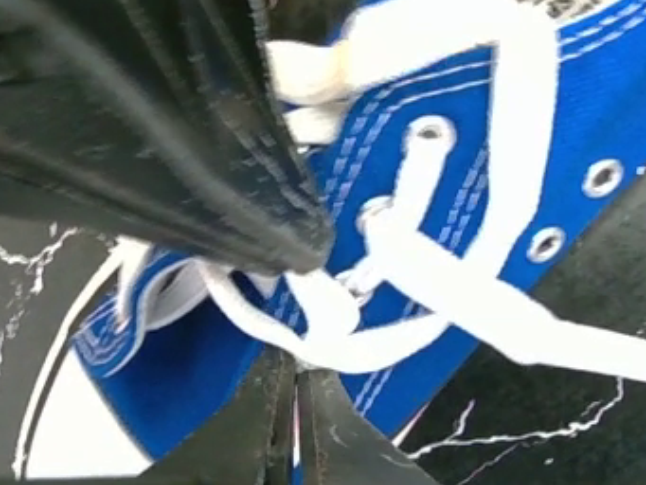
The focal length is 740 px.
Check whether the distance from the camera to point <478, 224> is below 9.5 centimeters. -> nope
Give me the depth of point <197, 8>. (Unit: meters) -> 0.10 meters.
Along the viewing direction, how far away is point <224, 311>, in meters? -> About 0.15 meters.
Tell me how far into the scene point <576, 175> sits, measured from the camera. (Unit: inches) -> It's 6 inches away.
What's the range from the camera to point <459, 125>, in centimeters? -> Around 13 centimeters.
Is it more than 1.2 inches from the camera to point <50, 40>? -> yep
